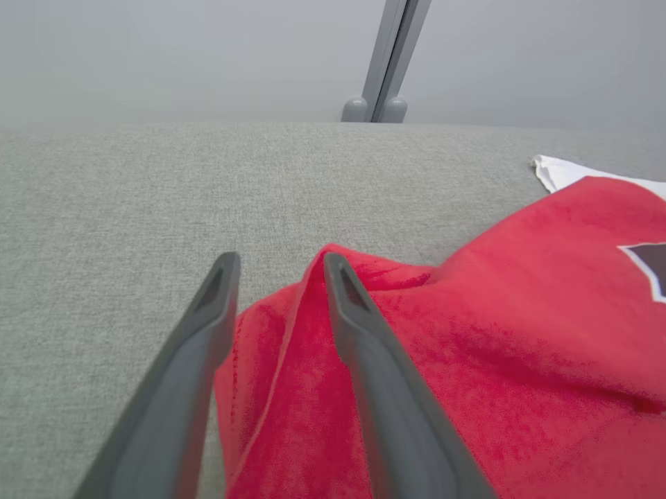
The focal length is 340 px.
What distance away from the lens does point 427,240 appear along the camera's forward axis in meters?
0.197

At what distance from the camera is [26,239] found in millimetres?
155

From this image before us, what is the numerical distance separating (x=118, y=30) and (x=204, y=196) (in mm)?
389

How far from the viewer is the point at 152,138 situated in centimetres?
23.3

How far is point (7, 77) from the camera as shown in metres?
0.410

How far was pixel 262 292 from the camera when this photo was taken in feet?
0.515

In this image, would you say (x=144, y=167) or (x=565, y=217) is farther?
(x=144, y=167)

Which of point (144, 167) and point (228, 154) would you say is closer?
point (144, 167)

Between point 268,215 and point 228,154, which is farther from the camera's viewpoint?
point 228,154

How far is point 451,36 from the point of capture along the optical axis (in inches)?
19.85

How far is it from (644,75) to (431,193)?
666mm

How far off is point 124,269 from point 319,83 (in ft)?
1.493

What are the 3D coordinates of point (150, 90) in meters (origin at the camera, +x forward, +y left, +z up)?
(0.469, 0.275, 0.241)

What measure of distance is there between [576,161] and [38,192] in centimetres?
39.0

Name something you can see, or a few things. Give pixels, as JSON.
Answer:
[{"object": "garment", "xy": [508, 333]}]

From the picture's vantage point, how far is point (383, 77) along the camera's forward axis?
0.537 meters

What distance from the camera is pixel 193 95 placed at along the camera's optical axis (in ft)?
1.602

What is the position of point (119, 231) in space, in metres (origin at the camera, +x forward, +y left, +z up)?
(0.168, 0.114, 0.010)
